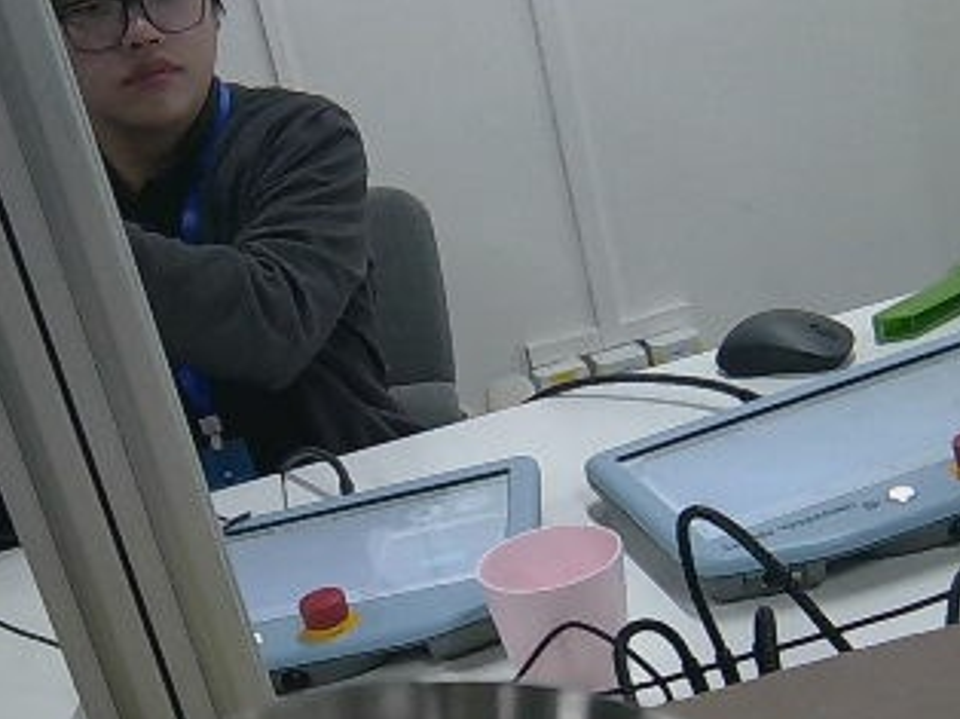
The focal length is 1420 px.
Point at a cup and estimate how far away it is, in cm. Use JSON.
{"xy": [557, 573], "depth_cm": 74.4}
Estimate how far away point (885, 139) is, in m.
2.378
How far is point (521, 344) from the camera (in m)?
2.470
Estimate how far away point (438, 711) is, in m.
0.138
